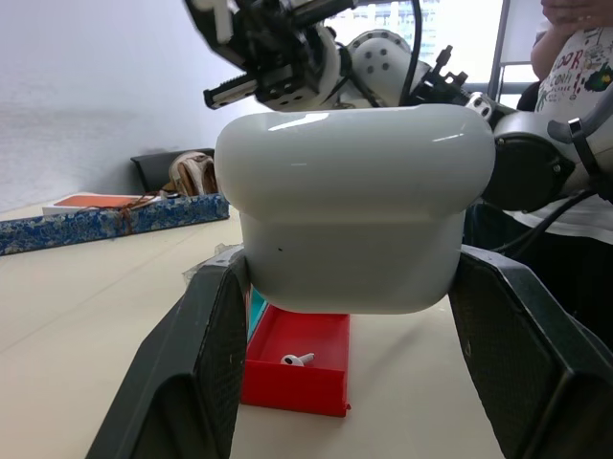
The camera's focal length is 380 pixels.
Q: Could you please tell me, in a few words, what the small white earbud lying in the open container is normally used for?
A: Listening to audio.
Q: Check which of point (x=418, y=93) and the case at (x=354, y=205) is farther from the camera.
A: point (x=418, y=93)
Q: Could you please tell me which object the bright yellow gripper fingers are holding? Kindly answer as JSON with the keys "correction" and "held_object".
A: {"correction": "The gripper fingers are black, not bright yellow.", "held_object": "a glossy white object with rounded corners"}
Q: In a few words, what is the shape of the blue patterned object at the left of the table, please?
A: Long and rectangular.
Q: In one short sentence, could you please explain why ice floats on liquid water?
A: Ice floats because it is less dense than liquid water.
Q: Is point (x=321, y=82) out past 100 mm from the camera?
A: Yes
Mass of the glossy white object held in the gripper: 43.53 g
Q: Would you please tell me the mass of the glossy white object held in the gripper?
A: The glossy white object held in the gripper has a mass of 43.53 g.
